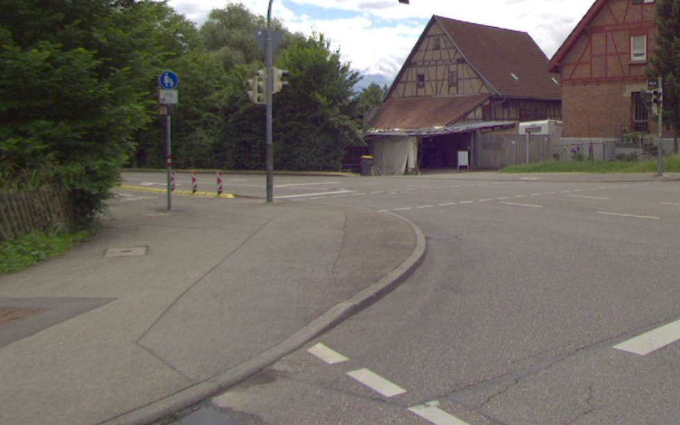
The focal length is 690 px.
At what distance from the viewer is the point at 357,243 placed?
927cm

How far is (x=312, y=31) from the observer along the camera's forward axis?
3851cm

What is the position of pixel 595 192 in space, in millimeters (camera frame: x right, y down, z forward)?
(6699, -449, 17504)

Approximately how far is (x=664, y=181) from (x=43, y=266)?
19241 millimetres

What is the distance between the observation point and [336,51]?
39447mm

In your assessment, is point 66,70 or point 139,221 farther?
point 139,221

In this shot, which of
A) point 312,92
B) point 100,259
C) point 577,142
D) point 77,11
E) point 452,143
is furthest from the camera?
point 452,143

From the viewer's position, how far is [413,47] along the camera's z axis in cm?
5293

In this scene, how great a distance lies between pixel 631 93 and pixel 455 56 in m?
18.9

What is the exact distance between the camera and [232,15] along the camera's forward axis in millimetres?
79415

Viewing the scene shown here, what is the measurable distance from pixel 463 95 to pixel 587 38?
15.5 meters

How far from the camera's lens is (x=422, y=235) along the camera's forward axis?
9.77m

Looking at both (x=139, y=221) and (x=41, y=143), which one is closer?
(x=41, y=143)

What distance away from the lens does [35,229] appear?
31.8 feet

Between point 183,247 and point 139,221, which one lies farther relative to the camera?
point 139,221

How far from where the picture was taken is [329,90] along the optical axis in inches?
1501

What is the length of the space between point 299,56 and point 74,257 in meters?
29.7

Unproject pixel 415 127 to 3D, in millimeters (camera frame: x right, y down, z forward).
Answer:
(4910, -5278, 44437)

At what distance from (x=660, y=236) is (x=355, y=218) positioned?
517cm

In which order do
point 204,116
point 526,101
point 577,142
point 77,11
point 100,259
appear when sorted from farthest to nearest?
point 526,101, point 204,116, point 577,142, point 77,11, point 100,259

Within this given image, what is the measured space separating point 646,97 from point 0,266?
89.9 feet

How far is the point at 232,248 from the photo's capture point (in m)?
9.36

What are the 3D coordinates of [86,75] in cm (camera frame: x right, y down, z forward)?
(-405, -216, 1169)
